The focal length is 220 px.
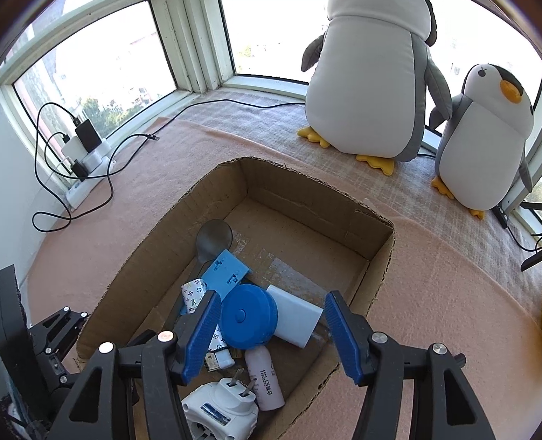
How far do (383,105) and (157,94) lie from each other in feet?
1.719

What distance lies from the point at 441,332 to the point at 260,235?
0.714 ft

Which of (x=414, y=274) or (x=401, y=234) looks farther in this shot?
(x=401, y=234)

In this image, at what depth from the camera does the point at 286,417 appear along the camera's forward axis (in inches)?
3.70

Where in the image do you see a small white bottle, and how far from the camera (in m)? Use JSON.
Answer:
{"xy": [266, 377], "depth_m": 0.129}

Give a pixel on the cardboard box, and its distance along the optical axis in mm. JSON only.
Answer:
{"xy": [306, 191], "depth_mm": 190}

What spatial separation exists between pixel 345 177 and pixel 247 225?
0.138 meters

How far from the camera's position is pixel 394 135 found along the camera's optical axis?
227mm

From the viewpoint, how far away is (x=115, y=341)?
15.1 centimetres

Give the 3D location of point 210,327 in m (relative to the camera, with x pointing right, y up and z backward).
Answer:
(-0.029, -0.050, -0.091)

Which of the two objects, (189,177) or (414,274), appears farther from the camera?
(189,177)

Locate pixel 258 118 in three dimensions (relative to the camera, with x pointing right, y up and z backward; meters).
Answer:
(-0.023, 0.188, -0.368)

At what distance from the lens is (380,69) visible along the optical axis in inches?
6.98

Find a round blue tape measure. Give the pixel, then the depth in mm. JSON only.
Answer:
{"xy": [248, 321], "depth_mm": 142}

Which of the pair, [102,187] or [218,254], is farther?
[102,187]

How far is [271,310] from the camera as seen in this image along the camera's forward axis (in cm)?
14.4

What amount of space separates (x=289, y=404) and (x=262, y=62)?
1.949ft

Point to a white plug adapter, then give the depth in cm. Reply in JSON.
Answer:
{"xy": [221, 410], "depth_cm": 9.7}

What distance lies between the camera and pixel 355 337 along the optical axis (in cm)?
7.2

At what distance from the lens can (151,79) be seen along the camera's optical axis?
40.3cm

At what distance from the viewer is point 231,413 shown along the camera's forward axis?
9.6 centimetres
